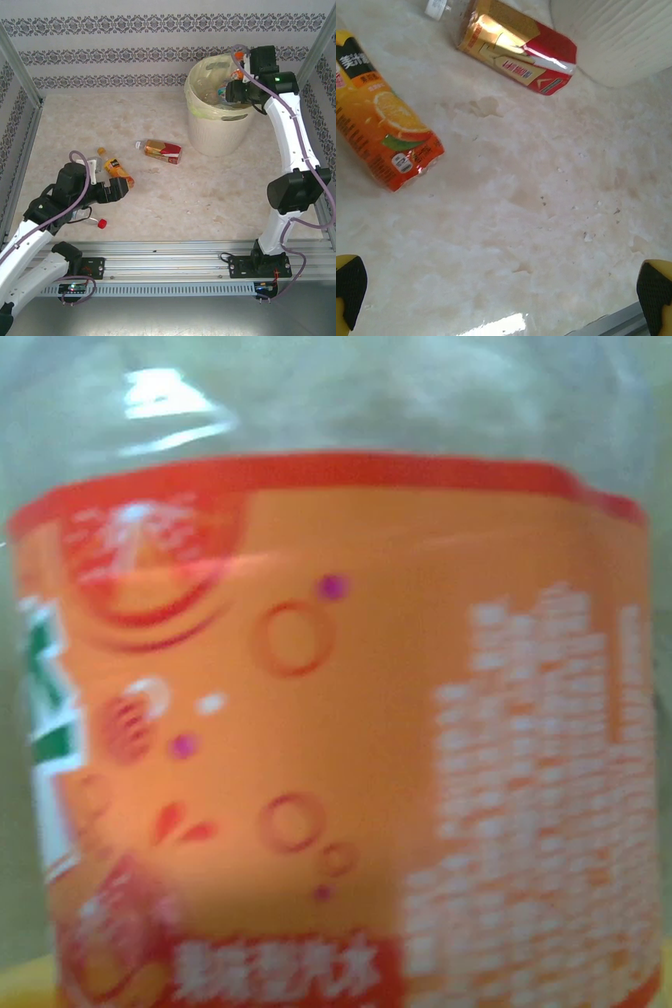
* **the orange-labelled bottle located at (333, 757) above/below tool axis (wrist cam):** 48 millimeters up
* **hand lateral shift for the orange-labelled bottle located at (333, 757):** 4 millimeters left
